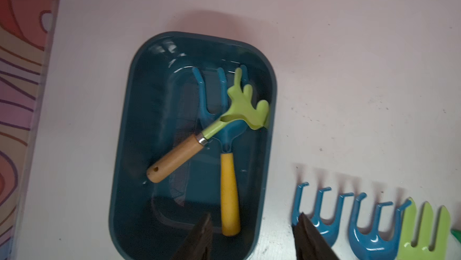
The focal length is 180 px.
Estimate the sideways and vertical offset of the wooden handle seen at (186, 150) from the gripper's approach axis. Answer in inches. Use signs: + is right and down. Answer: -3, 2
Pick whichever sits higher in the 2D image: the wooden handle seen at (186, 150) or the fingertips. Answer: the wooden handle seen at (186, 150)
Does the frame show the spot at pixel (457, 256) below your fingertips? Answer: yes
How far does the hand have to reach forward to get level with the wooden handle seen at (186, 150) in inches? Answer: 5
